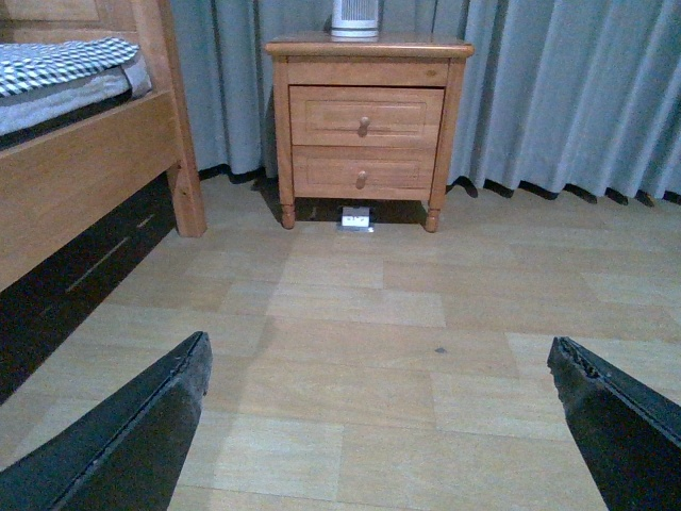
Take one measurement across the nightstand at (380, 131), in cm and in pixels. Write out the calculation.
Actual size ≈ 45.0 cm
Endpoints: (276, 129), (454, 133)
Size in pixels = √((454 − 276)² + (133 − 129)²) = 178 px
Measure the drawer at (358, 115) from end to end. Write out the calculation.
Actual size ≈ 37.4 cm
Endpoints: (291, 113), (439, 119)
Size in pixels = √((439 − 291)² + (119 − 113)²) = 148 px
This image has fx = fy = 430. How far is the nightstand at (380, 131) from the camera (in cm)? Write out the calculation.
Depth = focal length × actual size ÷ size in pixels = 430 × 45.0 ÷ 178 = 108.7 cm
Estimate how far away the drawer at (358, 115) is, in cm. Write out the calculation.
Depth = focal length × actual size ÷ size in pixels = 430 × 37.4 ÷ 148 = 108.7 cm
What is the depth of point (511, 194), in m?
1.488
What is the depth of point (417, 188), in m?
1.161
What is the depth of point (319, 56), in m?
0.987
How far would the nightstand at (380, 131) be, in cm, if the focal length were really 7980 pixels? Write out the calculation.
Depth = focal length × actual size ÷ size in pixels = 7980 × 45.0 ÷ 178 = 2017.4 cm
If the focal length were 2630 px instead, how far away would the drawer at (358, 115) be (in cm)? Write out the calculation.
Depth = focal length × actual size ÷ size in pixels = 2630 × 37.4 ÷ 148 = 664.6 cm
